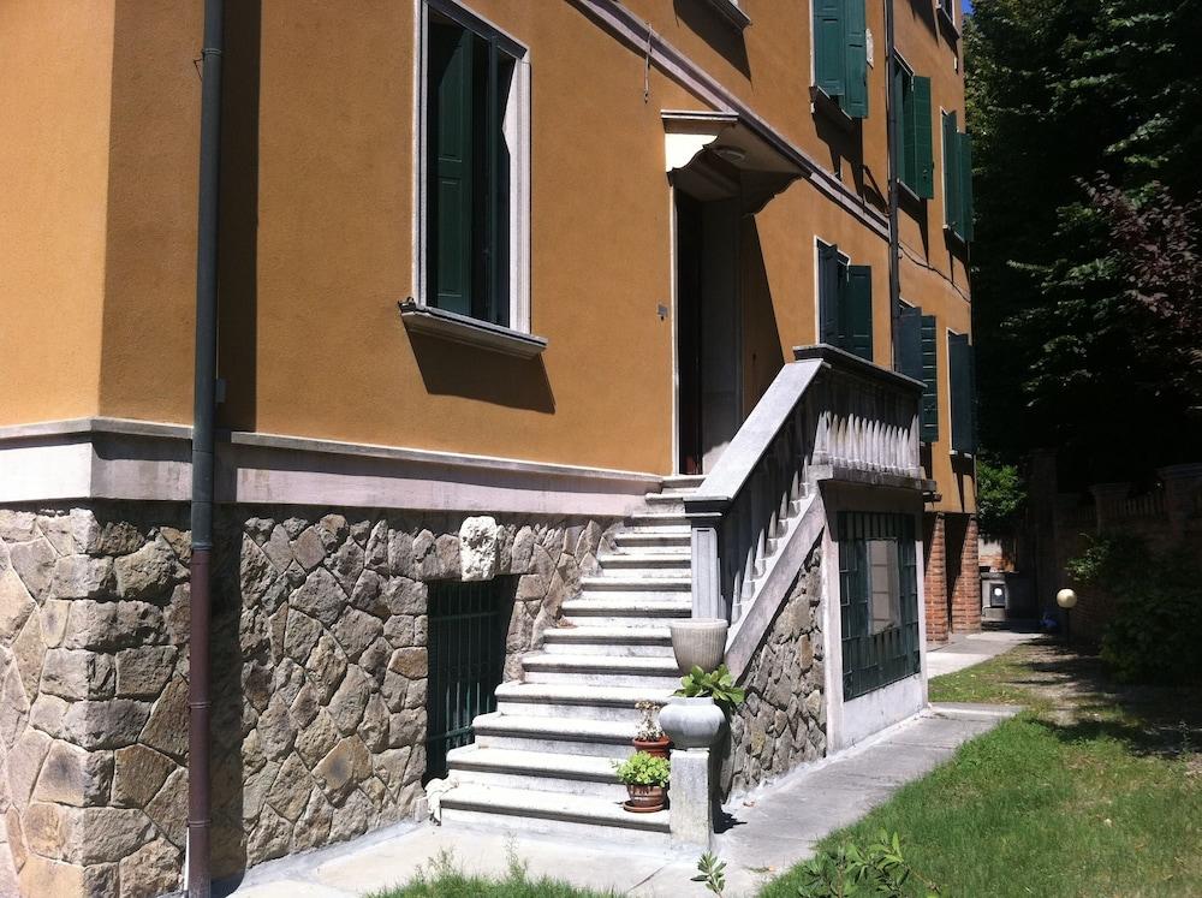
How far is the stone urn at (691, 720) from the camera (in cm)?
600.0
